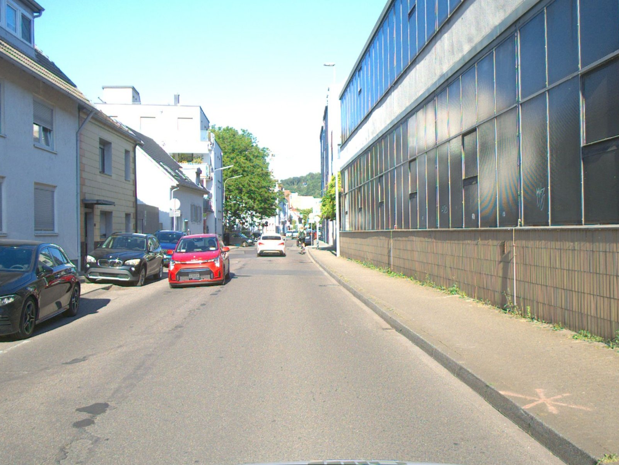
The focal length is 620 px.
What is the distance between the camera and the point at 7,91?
18550mm

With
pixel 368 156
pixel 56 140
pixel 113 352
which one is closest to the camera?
pixel 113 352

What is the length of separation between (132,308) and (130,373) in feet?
22.2

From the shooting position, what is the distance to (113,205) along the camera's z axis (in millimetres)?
28840

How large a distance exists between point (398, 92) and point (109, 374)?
14.8 m

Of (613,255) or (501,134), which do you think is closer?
(613,255)

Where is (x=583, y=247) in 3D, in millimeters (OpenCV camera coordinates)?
(3528, 177, 7962)

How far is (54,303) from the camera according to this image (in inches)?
496

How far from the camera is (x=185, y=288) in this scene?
1776 cm

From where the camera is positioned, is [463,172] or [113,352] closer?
[113,352]

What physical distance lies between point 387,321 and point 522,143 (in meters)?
3.70

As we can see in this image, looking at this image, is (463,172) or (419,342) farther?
(463,172)

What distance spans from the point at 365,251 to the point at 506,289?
1557 cm

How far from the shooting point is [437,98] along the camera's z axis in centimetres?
1516

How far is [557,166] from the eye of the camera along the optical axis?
9050 mm

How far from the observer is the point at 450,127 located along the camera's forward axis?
1405cm

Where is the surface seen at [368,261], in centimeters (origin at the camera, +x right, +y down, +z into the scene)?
(237, 110, 2480)

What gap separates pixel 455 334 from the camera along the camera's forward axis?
27.7 ft

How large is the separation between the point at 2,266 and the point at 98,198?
1738 cm

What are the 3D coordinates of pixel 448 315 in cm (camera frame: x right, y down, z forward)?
(235, 132, 1046)

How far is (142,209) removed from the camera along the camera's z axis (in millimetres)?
35880

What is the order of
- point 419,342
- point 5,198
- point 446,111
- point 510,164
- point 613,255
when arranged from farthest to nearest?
1. point 5,198
2. point 446,111
3. point 510,164
4. point 419,342
5. point 613,255

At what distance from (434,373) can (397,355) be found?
1.00 m
